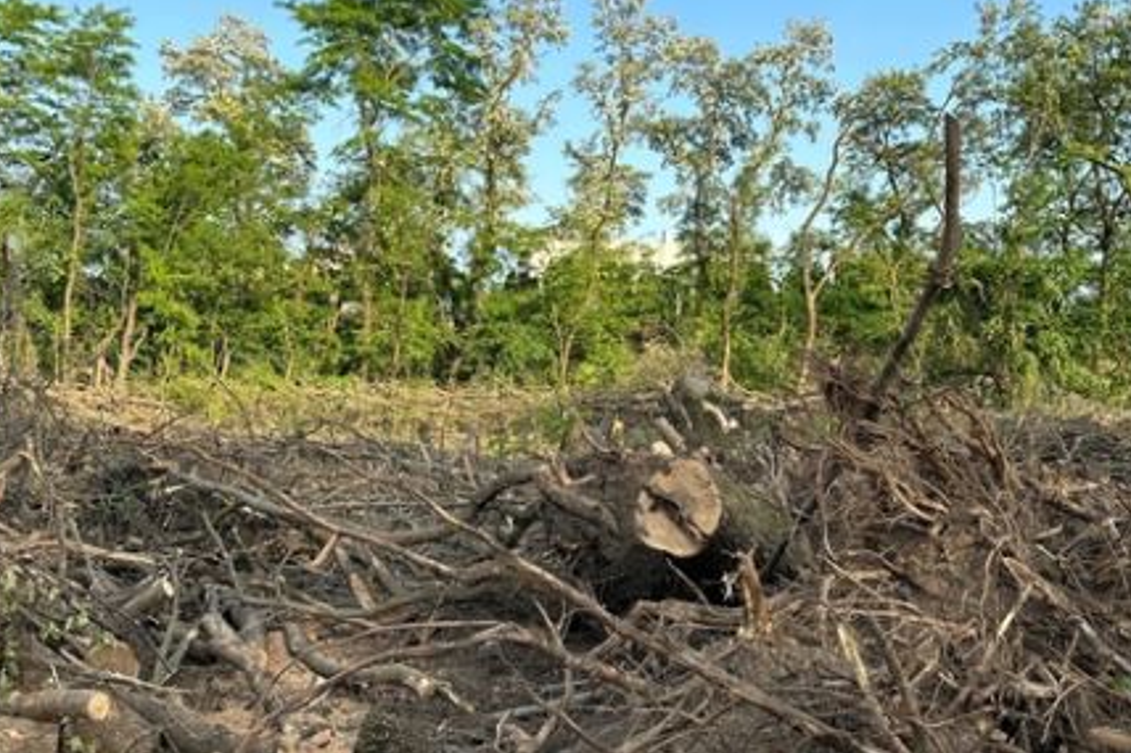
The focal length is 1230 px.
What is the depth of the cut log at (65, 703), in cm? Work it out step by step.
Edges: (1, 701), (116, 707)
Actual size ≈ 36.2 cm
Size in the image = √((116 − 1)² + (707 − 701)²) = 115 px
Depth = focal length × actual size / size in the image = 1230 × 36.2 / 115 = 387.2 cm
